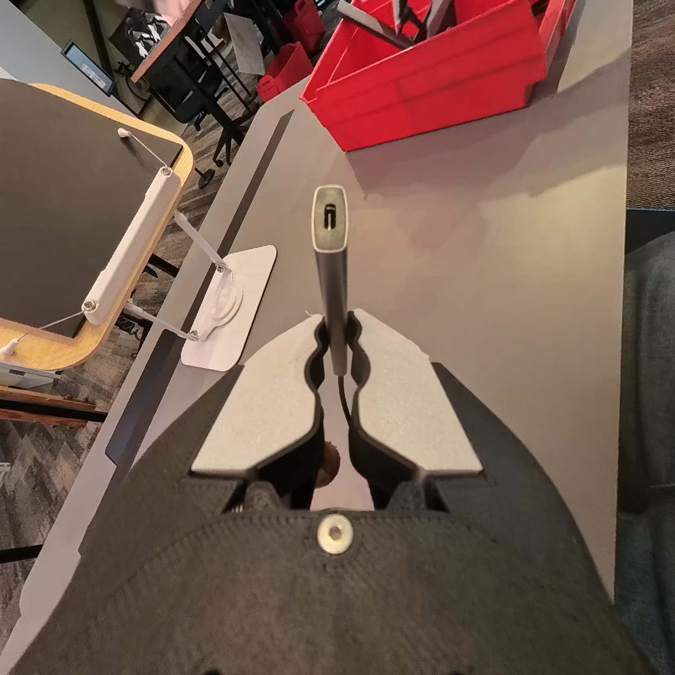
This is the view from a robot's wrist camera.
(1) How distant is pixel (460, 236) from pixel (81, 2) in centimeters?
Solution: 835
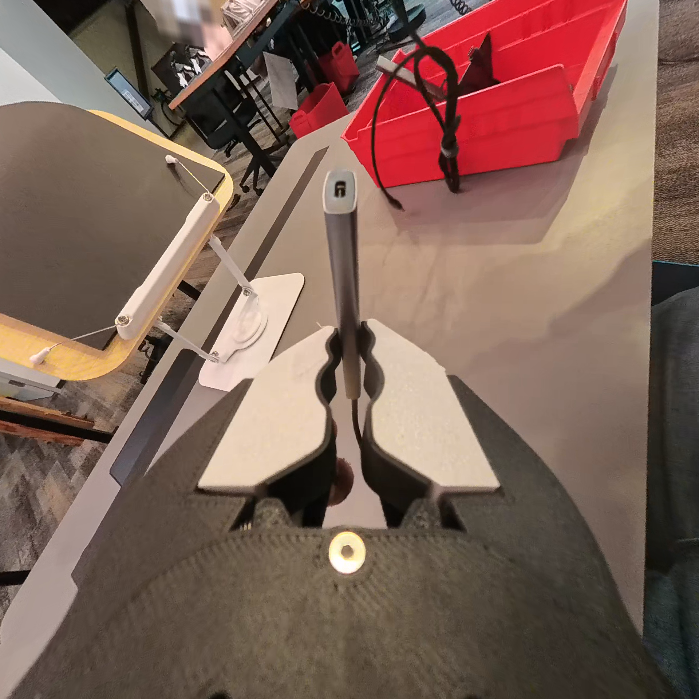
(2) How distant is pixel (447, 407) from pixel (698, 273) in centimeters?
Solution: 85
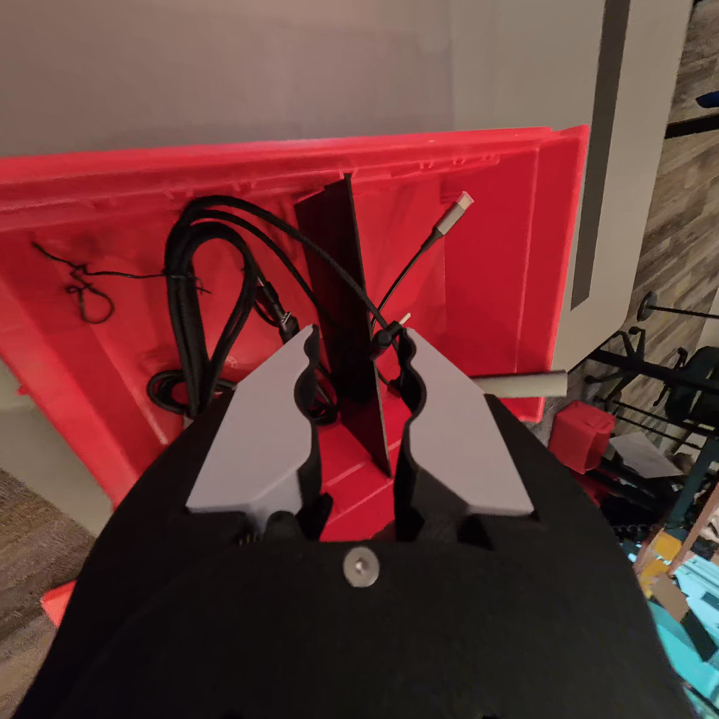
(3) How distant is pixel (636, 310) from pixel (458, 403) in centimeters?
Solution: 322
